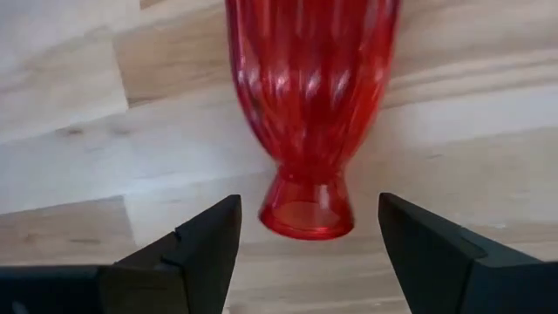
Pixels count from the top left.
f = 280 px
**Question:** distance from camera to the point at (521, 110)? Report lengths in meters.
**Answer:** 0.103 meters.

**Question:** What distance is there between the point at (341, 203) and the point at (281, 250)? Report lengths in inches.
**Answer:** 2.1 inches.

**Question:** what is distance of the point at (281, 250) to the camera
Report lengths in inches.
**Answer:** 5.5 inches.

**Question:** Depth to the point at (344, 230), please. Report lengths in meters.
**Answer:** 0.100 meters.

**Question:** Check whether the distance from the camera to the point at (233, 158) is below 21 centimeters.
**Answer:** Yes.

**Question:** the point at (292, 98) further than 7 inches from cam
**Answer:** No.

